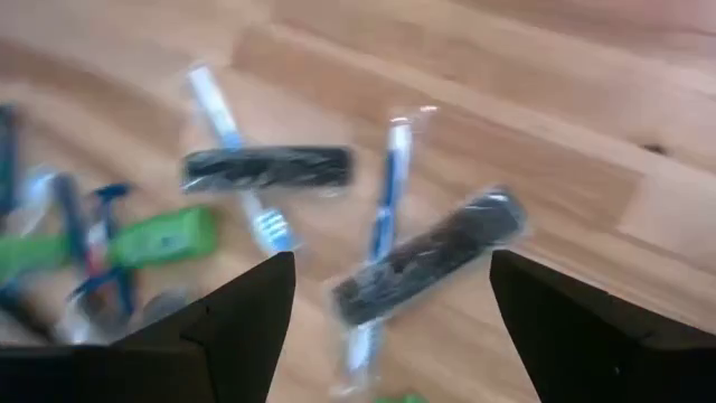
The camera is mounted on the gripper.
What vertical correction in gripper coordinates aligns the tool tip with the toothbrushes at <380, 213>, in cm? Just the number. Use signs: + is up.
-3.7

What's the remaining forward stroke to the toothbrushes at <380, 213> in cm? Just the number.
12.7

